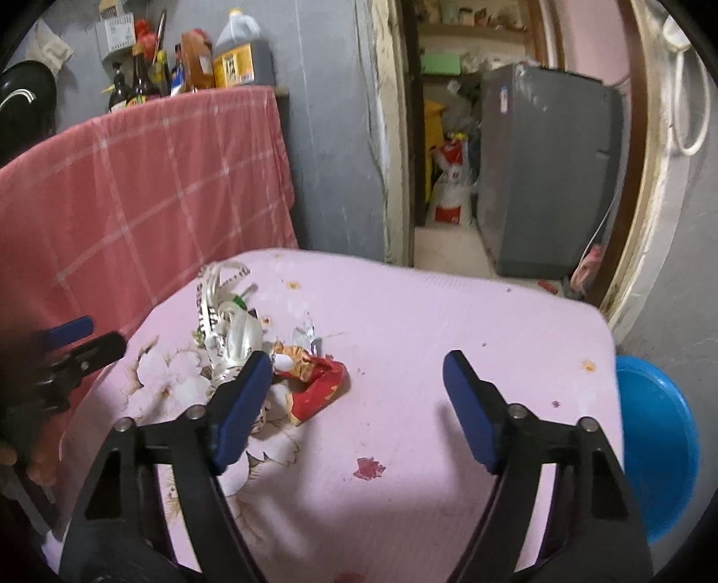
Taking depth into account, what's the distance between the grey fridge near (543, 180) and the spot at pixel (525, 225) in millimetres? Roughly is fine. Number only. 191
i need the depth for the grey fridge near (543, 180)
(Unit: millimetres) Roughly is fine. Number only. 748
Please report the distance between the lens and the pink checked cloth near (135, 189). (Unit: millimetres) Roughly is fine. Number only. 240
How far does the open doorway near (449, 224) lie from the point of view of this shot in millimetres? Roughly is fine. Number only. 1459
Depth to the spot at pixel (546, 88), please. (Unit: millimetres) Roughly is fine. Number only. 550
